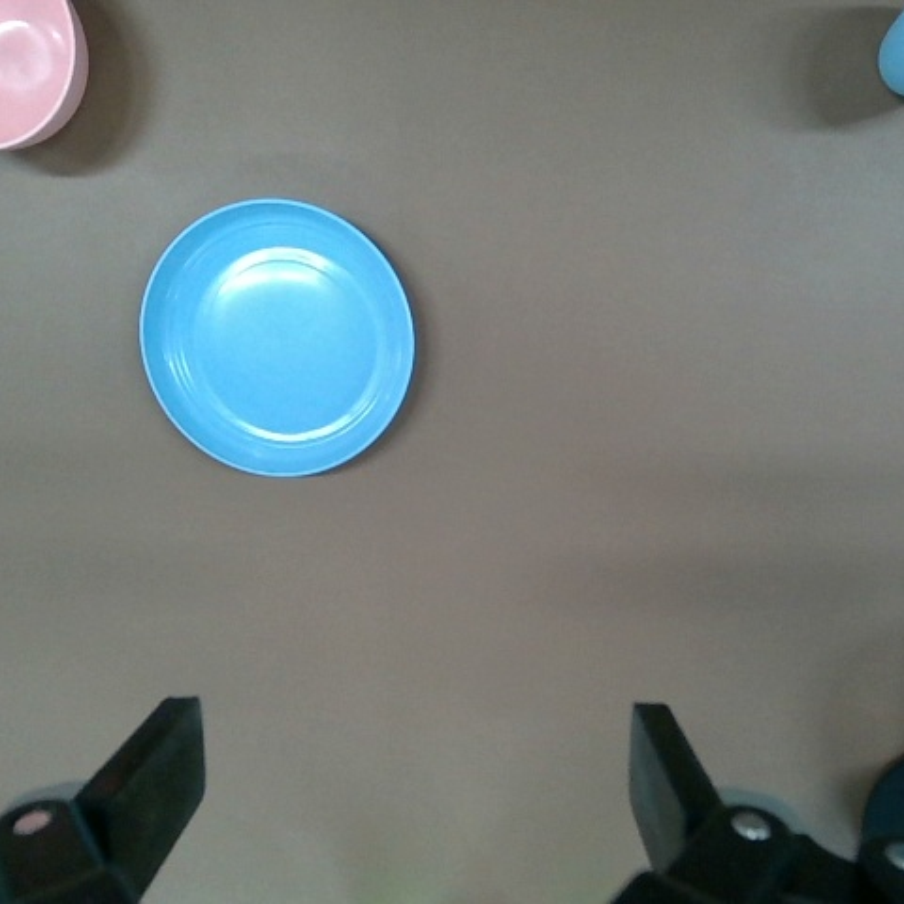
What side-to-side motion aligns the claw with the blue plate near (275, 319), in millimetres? left by 131
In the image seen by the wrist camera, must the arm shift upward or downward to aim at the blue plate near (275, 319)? up
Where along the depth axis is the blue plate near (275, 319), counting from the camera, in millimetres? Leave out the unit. 541
